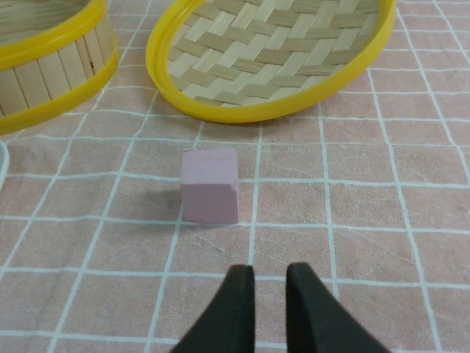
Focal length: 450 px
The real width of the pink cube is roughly 34 millimetres.
